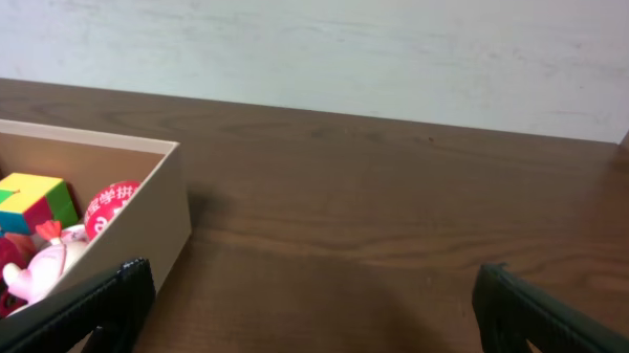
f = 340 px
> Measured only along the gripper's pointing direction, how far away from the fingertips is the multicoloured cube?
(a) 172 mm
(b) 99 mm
(a)
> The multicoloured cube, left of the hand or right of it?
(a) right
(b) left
(b)
